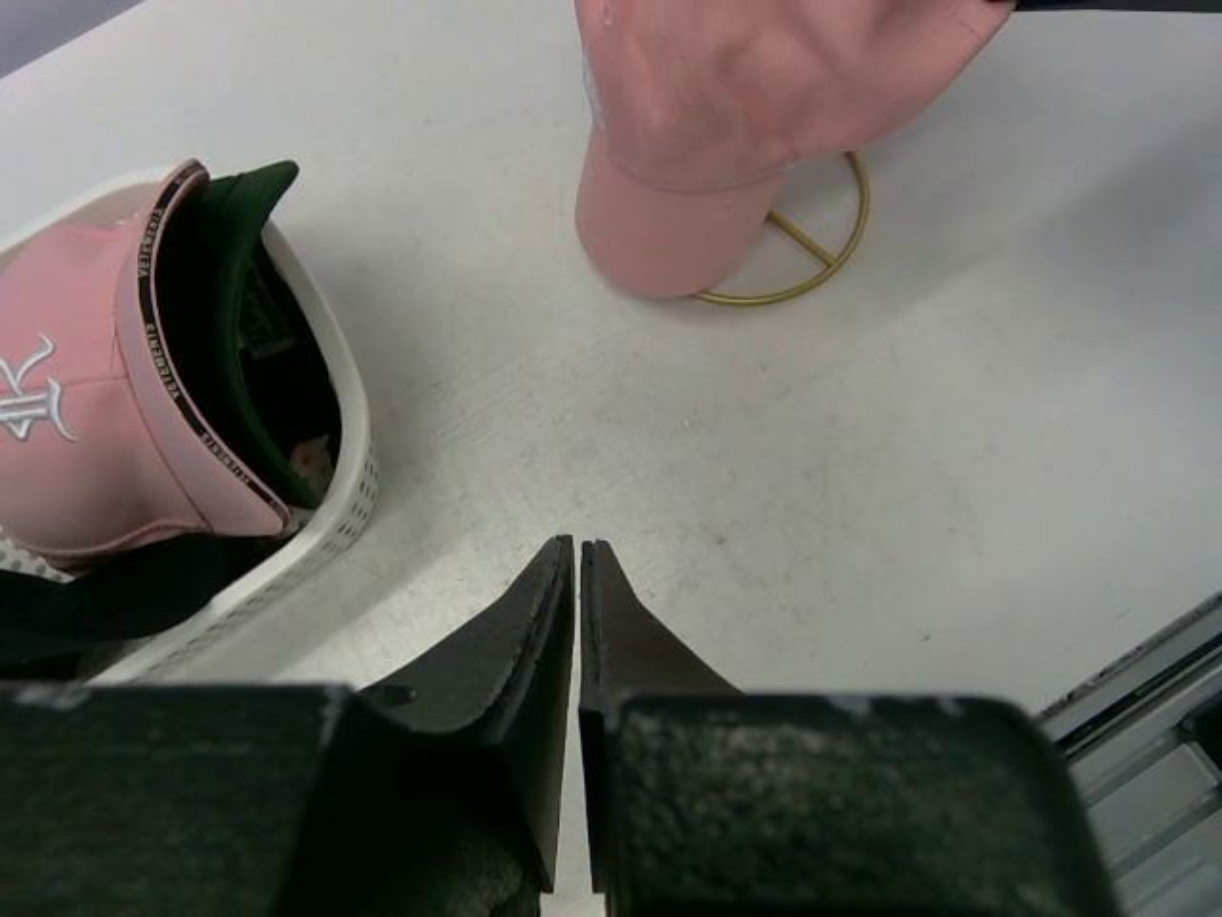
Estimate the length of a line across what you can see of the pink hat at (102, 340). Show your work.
True size ≈ 15.0 cm
Opposite edges: (74, 226), (152, 542)
Size in the image = √((152 − 74)² + (542 − 226)²) = 325 px
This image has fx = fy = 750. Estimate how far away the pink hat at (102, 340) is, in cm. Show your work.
Depth = focal length × true size / size in the image = 750 × 15.0 / 325 = 34.6 cm
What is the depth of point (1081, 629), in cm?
37.0
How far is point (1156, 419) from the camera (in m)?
0.39
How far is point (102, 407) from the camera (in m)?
0.31
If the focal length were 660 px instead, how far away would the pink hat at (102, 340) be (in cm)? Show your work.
Depth = focal length × true size / size in the image = 660 × 15.0 / 325 = 30.5 cm
